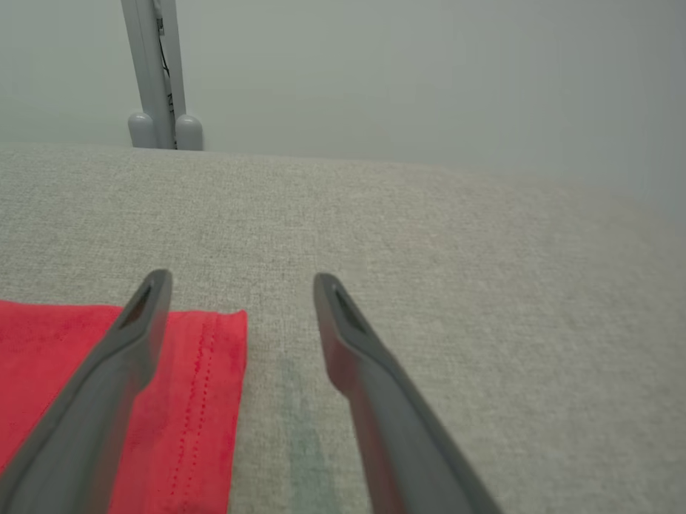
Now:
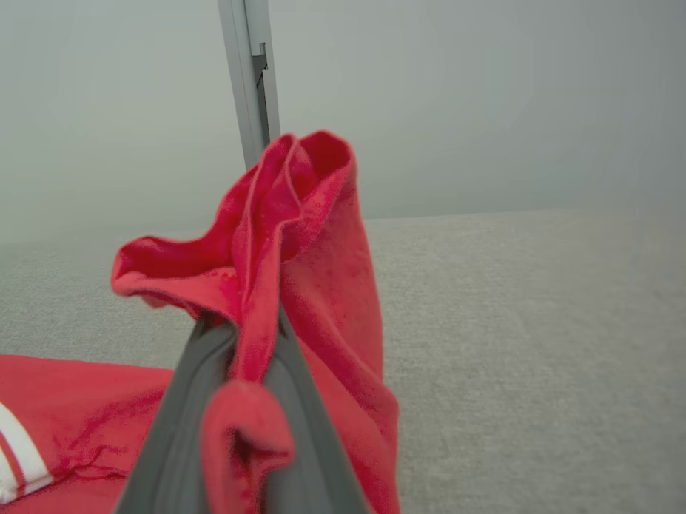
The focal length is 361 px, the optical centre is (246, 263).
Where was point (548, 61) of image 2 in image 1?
out of view
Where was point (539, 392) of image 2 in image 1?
hidden
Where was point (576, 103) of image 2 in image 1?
[534, 32]
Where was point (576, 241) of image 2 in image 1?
[493, 224]
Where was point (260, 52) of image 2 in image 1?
out of view
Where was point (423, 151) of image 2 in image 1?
[353, 65]
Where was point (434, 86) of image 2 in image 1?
out of view
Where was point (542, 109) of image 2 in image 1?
[496, 32]
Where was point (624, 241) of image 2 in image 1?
[548, 231]
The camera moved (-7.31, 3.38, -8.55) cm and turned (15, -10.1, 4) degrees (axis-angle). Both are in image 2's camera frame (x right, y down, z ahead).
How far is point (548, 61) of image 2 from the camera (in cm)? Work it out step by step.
Same point in image 1: out of view, so can't triangulate
Depth: about 45.4 cm
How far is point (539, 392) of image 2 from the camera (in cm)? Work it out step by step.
Same point in image 1: hidden, so can't triangulate
Depth: about 16.7 cm
